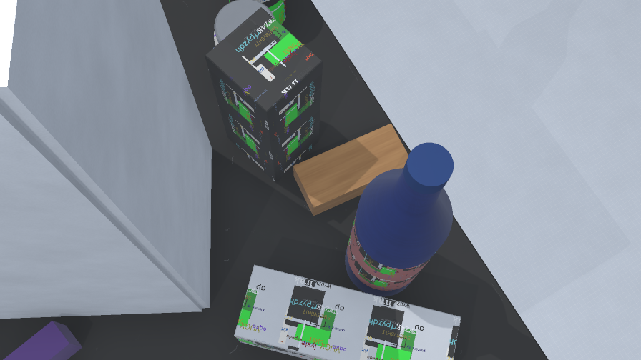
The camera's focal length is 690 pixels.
From the bottle at (400,222), how far is the spot at pixel (53,139)?
[1] 14.5 centimeters
[2] 59.6 centimeters
[3] 29.3 centimeters
[4] 7.1 centimeters
3
Looking at this photo, is the bottle at (400,222) or the spot at pixel (240,33) farther from where the picture was taken?
[1] the bottle at (400,222)
[2] the spot at pixel (240,33)
2
What depth would a depth sensor at the camera report for the block at (348,168)?
[1] 72.5 centimeters
[2] 38.8 centimeters
1
Not the pixel distance, the real one: how far is the box at (267,92) from the block at (348,168)?
[1] 74.7 centimeters
[2] 17.4 centimeters
[3] 154.8 centimeters
[4] 36.1 centimeters
2
I'd like the distance from the camera to the box at (267,92).
[1] 38.2 centimeters
[2] 58.0 centimeters
2
Range to the spot at pixel (559,118)?
[1] 147.4 centimeters
[2] 75.1 centimeters
[3] 289.6 centimeters
[4] 38.2 centimeters
1
